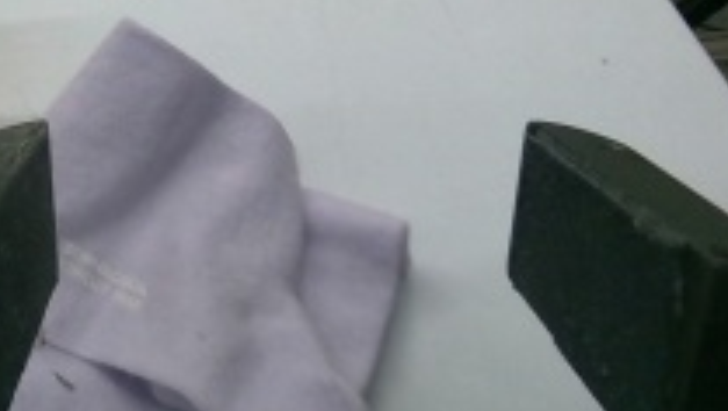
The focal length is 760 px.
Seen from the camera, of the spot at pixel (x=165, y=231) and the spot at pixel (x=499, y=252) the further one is the spot at pixel (x=499, y=252).
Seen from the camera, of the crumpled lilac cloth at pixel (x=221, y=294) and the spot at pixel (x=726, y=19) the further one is the spot at pixel (x=726, y=19).
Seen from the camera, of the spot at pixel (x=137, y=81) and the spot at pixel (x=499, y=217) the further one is the spot at pixel (x=499, y=217).
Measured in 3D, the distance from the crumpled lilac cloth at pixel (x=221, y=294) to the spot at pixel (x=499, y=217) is 3.5in.
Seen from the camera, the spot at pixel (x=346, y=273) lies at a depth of 7.9in.
